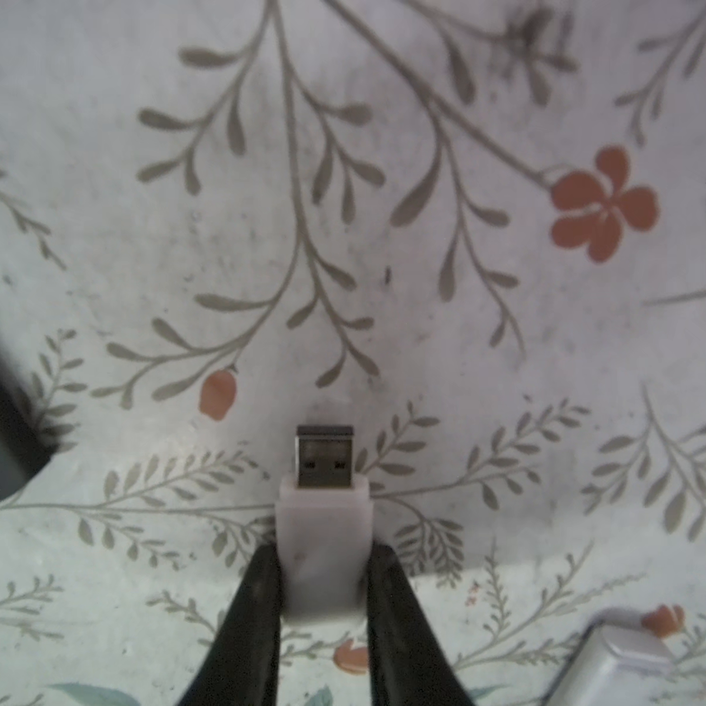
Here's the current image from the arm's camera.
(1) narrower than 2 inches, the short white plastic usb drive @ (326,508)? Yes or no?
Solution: Yes
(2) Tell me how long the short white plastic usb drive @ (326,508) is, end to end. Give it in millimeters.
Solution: Around 43 millimeters long.
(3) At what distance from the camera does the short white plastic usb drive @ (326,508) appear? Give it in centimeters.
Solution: Roughly 8.4 centimeters from the viewpoint.
